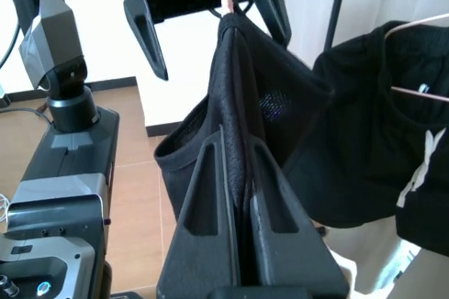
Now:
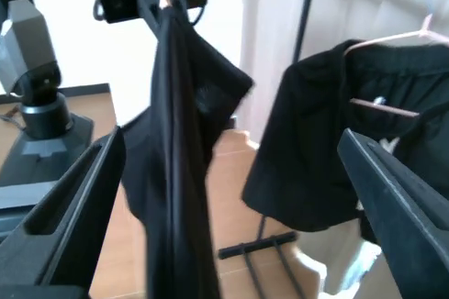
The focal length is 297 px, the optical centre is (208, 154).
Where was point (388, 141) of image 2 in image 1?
[434, 133]
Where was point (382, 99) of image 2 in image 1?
[427, 87]
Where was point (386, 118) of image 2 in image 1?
[431, 108]
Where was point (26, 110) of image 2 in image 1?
[53, 104]
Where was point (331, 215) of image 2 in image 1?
[366, 212]
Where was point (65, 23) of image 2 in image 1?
[92, 18]
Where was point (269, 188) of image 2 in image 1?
[298, 182]
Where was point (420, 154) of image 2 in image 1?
out of view
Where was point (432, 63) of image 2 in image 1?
out of view
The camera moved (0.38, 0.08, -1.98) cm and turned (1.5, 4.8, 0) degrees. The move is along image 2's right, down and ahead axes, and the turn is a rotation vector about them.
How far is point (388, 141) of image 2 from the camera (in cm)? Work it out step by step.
In image 1: (434, 133)
Lens distortion: small
Corrected for the turn = (434, 133) rotated by (-1.5, -4.8, 0) degrees = (397, 142)
Parallax in x = 397 − 388 = 9 px, too small to triangulate
Depth by eye ≈ 50.4 cm
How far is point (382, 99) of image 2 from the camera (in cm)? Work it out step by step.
In image 1: (427, 87)
Lens distortion: small
Corrected for the turn = (427, 87) rotated by (-1.5, -4.8, 0) degrees = (390, 99)
Parallax in x = 390 − 382 = 8 px, too small to triangulate
Depth by eye ≈ 54.1 cm
